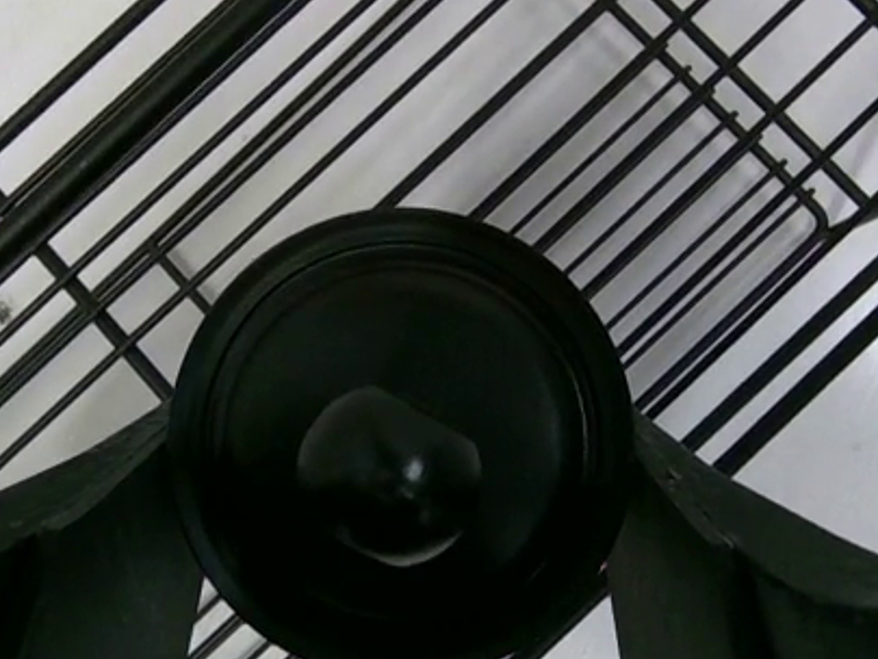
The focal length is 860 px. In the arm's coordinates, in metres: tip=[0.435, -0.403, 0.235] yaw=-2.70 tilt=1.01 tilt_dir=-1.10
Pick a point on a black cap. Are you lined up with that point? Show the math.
Black cap: pixel (404, 410)
Where the gripper would land if it went straight down: (409, 415)
Error right in the picture ≈ 0.004 m
Error up in the picture ≈ 0.000 m
Picture right, in the arm's axes = (cos(yaw), sin(yaw)) = (cos(-2.70), sin(-2.70)) = (-0.904, -0.427)
Picture up, in the arm's axes = (-sin(yaw), cos(yaw)) = (0.427, -0.904)
Move = error right × picture right + error up × picture up = 0.004 × (-0.904, -0.427) + 0.000 × (0.427, -0.904) = (-0.004, -0.002) m
Target = tip + move = (0.435, -0.403) + (-0.004, -0.002) = (0.431, -0.405) m
Distance to move = √((-0.004)² + (-0.002)²) = 0.004 m
Lined up (within 0.02 m)? 0.004 < 0.02, so yes
